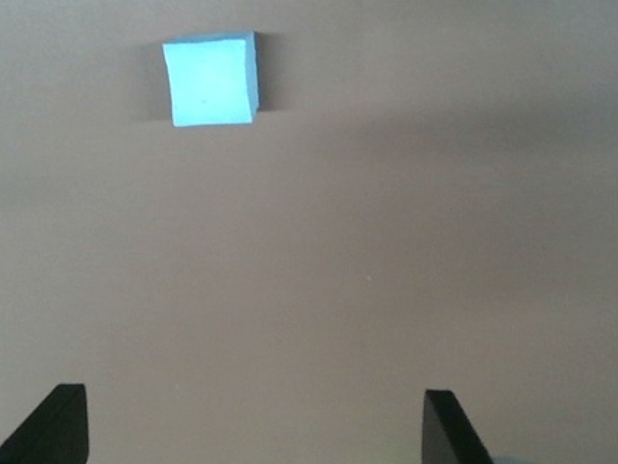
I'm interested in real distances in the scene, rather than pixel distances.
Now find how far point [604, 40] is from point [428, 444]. 41.8 cm
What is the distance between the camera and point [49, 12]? 43.7 cm
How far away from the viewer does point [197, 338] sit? 56.5 cm
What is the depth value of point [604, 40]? 44.8 cm
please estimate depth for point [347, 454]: 62.7 cm
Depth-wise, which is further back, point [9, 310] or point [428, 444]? Point [9, 310]
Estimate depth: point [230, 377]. 58.5 cm
